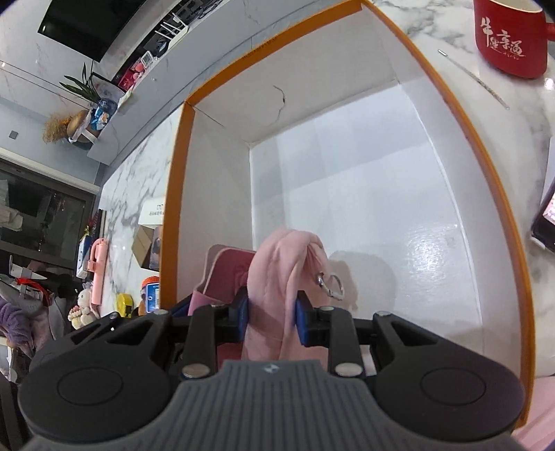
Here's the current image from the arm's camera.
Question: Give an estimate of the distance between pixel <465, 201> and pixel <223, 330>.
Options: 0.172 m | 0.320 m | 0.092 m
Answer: 0.172 m

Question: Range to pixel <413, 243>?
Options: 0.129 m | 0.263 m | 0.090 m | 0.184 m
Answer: 0.184 m

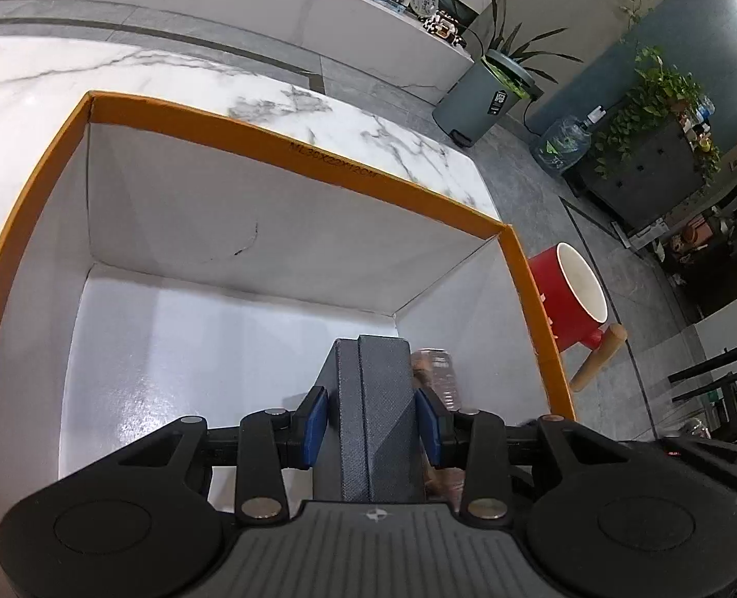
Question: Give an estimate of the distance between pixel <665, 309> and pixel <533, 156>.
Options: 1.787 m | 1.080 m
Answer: 1.787 m

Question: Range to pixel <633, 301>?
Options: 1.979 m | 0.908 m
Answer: 1.979 m

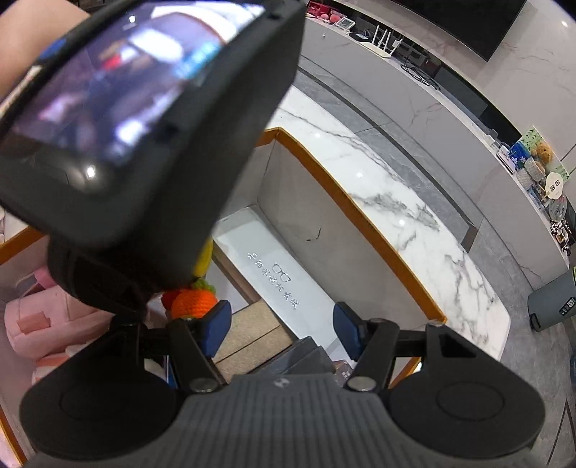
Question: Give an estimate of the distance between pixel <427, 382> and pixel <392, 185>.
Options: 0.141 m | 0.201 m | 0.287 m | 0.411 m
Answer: 0.411 m

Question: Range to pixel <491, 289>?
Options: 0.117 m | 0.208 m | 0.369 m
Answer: 0.369 m

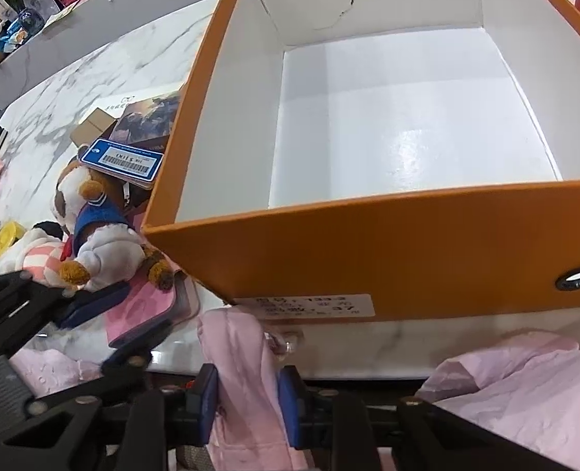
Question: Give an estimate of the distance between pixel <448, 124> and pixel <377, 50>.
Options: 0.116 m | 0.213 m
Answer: 0.116 m

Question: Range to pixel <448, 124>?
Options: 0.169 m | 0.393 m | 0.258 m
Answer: 0.258 m

